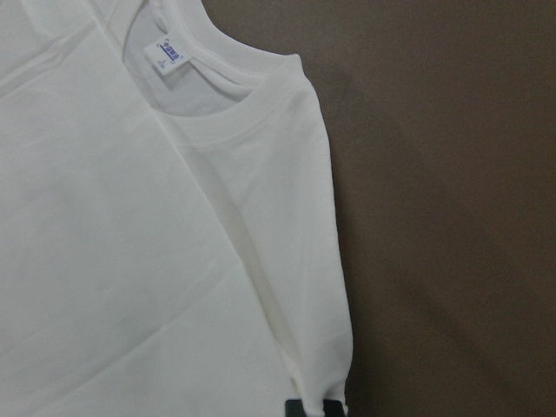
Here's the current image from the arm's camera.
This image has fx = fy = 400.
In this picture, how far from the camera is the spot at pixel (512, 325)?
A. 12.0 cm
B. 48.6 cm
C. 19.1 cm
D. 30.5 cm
C. 19.1 cm
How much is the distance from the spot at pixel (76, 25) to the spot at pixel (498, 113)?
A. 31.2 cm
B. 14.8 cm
A. 31.2 cm
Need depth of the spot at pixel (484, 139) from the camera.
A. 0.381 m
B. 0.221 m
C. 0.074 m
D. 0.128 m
B. 0.221 m
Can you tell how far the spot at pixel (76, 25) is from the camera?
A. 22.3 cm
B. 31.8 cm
B. 31.8 cm
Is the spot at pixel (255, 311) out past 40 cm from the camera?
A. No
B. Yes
A. No
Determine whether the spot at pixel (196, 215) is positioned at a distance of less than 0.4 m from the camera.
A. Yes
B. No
A. Yes
